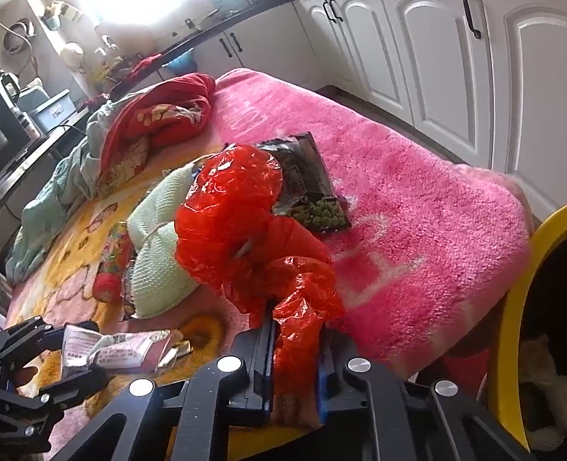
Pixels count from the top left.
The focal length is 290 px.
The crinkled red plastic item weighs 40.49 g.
**As seen in the photo, which lies farther from the camera: the blanket at x=412, y=232 or the red bag at x=259, y=255?**
The blanket.

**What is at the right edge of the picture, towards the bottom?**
It is a round container with a yellow rim and a dark inside.

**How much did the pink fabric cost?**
Can't tell from the photo.

**Need depth of pixel x=273, y=24 from the camera.**
129.4 centimetres.

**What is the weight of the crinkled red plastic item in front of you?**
40.49 g

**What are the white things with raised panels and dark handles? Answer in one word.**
Cabinets

**Measure pixel x=242, y=410 to pixel x=150, y=357, straight line.**
9.2 centimetres.

